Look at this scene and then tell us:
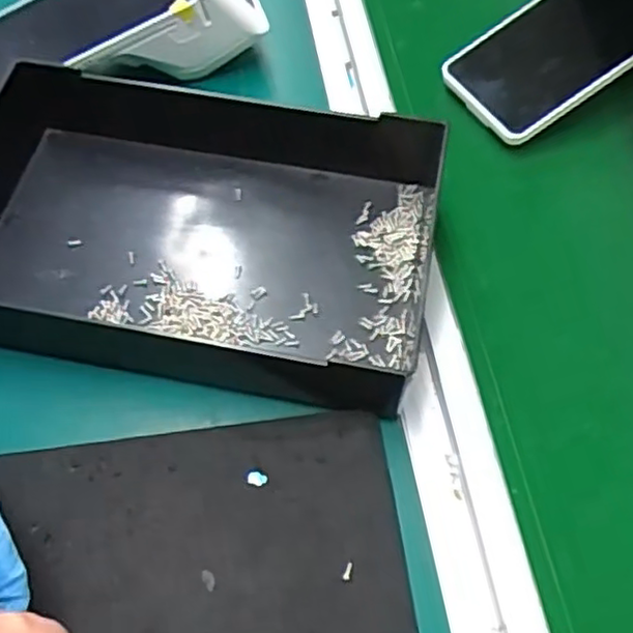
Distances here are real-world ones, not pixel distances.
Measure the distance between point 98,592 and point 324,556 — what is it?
102mm

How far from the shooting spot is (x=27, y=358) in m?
0.376

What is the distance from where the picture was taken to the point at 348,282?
0.393 m

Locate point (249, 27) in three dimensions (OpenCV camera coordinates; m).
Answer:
(-0.044, -0.187, 0.454)

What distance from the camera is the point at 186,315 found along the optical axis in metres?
0.377

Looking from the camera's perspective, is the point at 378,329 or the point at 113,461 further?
the point at 378,329

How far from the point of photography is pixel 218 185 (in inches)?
16.61

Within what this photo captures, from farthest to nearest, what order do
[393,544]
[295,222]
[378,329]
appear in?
1. [295,222]
2. [378,329]
3. [393,544]

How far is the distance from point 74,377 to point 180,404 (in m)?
0.061

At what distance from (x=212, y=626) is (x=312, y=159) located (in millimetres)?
269

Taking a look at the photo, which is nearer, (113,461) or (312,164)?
(113,461)

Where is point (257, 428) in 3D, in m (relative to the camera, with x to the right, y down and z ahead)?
(-0.029, 0.056, 0.343)

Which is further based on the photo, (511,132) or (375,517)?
(511,132)

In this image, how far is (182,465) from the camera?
1.091 feet

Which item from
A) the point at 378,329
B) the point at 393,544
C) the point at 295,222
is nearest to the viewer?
the point at 393,544

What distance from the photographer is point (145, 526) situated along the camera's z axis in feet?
1.048

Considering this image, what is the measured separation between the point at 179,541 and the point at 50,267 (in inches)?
6.89

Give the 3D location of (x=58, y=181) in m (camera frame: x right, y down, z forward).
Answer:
(-0.161, -0.084, 0.431)

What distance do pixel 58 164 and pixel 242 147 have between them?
0.387 feet

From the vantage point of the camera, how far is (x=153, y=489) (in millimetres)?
327

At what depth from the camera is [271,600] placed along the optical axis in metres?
0.302

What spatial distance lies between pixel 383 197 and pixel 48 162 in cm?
21.2

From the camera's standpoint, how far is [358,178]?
429 mm
